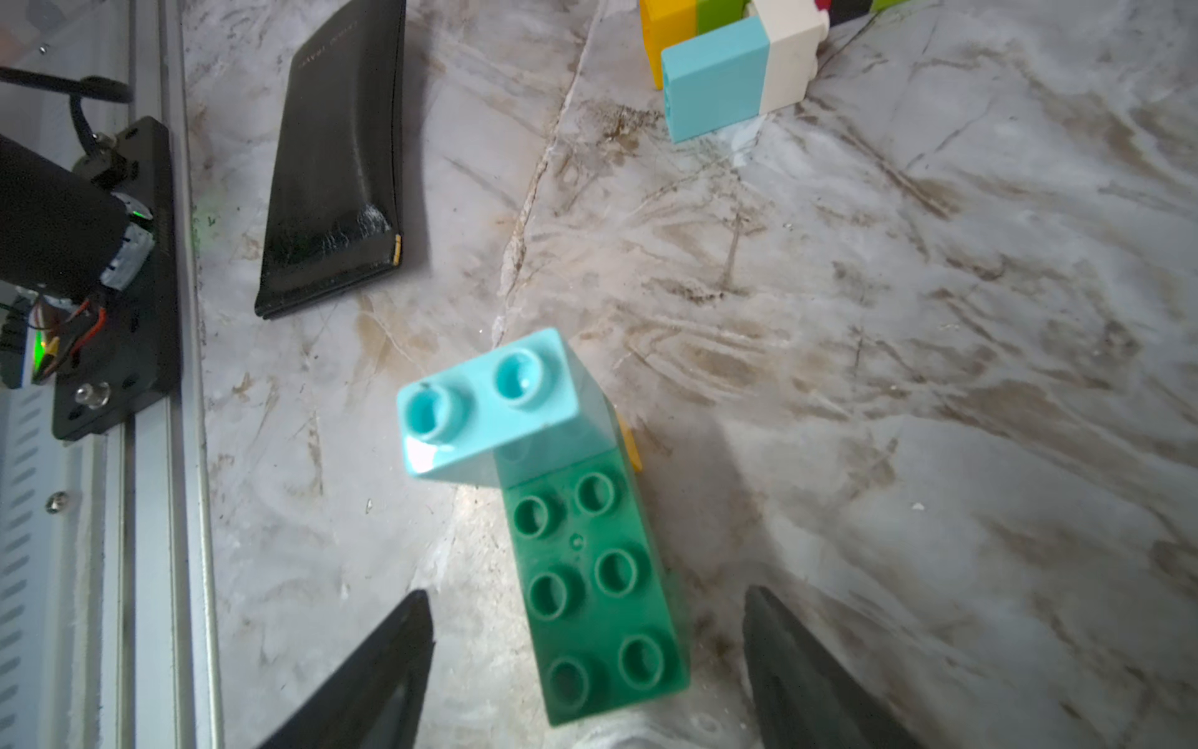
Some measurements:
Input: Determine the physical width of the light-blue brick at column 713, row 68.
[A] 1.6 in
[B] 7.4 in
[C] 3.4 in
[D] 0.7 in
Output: A
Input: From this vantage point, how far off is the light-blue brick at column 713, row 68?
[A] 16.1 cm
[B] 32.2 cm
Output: A
